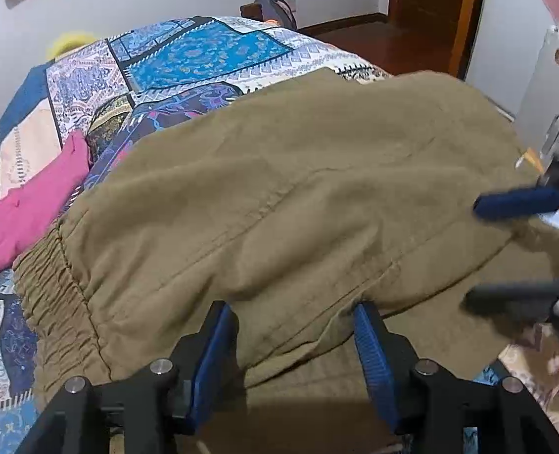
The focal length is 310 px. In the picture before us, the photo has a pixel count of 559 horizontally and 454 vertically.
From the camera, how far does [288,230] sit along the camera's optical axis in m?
0.134

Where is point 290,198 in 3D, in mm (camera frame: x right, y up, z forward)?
(5, 14, 145)

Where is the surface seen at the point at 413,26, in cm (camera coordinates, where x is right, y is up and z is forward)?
(94.6, 146.0, 168.7)

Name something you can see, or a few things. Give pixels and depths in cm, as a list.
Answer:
- pink garment (39, 205): 34.5 cm
- olive pants (291, 210): 14.1 cm
- gathered waistband (54, 290): 13.5 cm
- patchwork bedspread (202, 47): 47.8 cm

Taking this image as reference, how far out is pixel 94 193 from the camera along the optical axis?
15.4 cm

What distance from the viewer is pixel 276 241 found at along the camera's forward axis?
13.2cm

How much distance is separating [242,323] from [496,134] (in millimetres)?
231

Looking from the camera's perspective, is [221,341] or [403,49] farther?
[403,49]

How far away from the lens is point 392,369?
0.244ft

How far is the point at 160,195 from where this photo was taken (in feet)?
0.487

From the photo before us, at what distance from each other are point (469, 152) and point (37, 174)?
1.963 feet

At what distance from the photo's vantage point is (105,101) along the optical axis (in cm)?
46.4

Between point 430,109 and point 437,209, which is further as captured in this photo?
point 430,109

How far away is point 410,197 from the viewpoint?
5.86 inches

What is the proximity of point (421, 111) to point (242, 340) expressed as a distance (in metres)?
0.191

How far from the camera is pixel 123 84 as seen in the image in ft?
1.608

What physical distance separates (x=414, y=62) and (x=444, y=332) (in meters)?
1.863

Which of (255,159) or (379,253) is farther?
(255,159)
